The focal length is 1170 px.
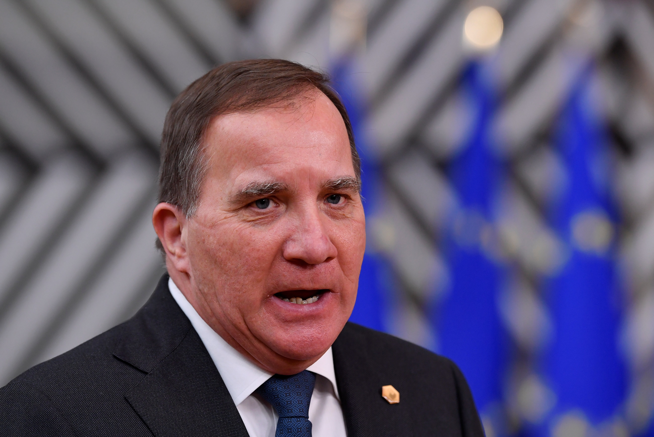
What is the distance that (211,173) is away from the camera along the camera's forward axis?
9.25ft

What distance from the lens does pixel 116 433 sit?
2561mm

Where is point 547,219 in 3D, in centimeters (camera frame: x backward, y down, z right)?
(-877, 1, 166)

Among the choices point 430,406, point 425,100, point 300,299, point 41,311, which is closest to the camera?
point 300,299

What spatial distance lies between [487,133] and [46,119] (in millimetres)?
2927

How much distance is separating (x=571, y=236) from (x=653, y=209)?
1.68 meters

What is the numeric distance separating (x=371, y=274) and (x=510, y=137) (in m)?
1.95

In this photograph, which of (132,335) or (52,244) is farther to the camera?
(52,244)

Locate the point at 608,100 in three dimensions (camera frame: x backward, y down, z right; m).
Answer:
(-8.87, -0.90, 2.14)

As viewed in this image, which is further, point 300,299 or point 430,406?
point 430,406

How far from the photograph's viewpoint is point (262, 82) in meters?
2.86

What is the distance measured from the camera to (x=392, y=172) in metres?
8.79

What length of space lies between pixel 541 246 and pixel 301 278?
6175 millimetres

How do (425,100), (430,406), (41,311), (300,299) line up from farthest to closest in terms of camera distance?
(425,100), (41,311), (430,406), (300,299)

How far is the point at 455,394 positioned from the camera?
12.0 ft

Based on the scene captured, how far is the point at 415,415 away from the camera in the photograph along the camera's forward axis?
334 centimetres

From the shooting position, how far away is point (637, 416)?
8672mm

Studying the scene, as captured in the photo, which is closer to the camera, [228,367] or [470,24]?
[228,367]

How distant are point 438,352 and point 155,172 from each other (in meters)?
2.27

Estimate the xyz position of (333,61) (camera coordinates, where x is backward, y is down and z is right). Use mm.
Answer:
(-7855, -1059, 43)

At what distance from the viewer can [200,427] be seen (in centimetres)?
265

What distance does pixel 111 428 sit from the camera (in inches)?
101

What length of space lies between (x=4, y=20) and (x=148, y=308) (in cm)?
456
